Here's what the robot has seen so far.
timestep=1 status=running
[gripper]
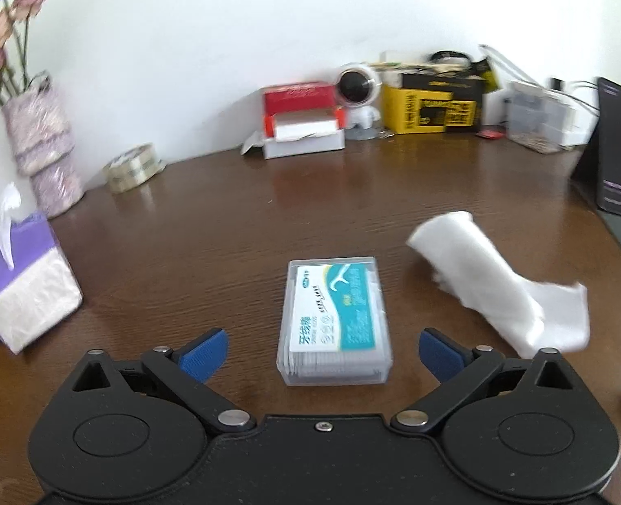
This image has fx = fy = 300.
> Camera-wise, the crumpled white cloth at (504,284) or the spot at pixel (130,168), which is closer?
The crumpled white cloth at (504,284).
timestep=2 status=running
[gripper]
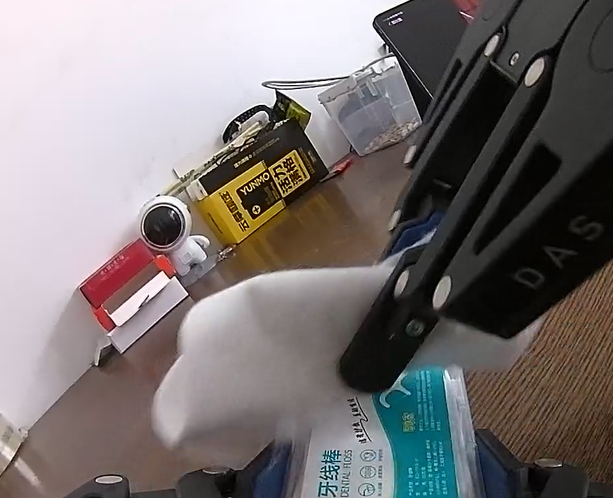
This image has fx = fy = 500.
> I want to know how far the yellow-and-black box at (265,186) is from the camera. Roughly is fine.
0.82m.
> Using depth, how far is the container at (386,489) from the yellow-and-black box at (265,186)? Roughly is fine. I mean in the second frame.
0.73m.
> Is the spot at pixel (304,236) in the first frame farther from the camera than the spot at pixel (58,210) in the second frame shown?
No.
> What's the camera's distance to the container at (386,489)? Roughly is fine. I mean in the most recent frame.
0.11m.
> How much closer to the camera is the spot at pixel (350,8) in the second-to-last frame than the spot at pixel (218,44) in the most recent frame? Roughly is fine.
0.44m.
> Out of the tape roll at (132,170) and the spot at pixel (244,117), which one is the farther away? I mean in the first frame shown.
The spot at pixel (244,117).
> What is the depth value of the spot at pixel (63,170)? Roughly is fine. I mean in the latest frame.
0.76m.
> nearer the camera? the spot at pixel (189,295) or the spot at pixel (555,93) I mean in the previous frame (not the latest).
The spot at pixel (189,295).
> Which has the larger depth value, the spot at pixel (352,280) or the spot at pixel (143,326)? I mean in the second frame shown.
The spot at pixel (143,326).
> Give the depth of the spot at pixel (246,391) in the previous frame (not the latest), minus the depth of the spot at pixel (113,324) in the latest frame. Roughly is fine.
-0.49m.
